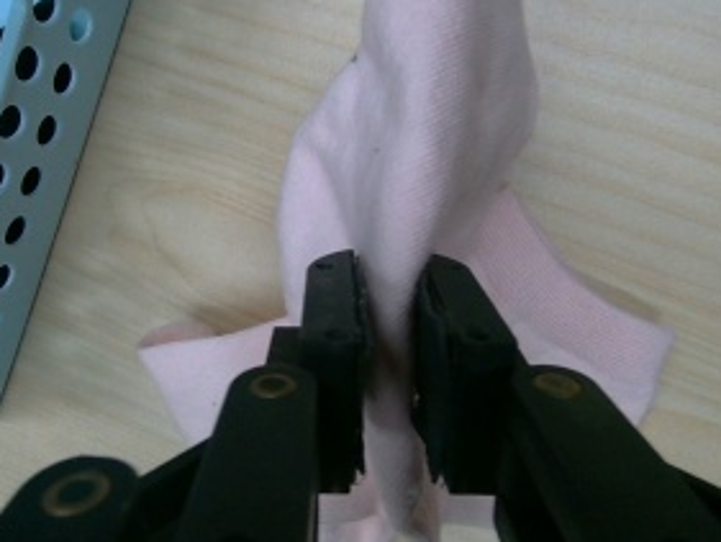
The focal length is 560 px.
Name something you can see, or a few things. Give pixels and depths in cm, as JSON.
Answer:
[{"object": "pink sock", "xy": [434, 122], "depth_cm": 8.7}]

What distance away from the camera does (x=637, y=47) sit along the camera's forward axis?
0.158m

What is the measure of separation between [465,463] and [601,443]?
23mm

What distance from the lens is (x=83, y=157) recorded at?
17.3 cm

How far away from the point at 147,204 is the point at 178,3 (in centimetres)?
6.2

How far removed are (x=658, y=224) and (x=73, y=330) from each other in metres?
0.183

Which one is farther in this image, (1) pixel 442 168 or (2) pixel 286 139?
(2) pixel 286 139

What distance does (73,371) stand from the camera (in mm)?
181

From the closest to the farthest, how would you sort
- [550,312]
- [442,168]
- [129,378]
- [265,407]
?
[265,407]
[442,168]
[550,312]
[129,378]

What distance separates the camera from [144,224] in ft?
0.571

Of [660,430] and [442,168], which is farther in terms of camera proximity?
[660,430]

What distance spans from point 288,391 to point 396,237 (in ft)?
0.111

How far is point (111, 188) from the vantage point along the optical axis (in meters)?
0.174

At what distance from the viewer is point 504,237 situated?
16.1 centimetres

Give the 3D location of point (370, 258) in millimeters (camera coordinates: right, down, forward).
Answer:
(2, -2, 98)

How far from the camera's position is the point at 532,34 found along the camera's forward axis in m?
0.160

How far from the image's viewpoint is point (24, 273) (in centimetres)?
16.6

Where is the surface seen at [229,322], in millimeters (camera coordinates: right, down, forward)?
(-41, 16, 175)
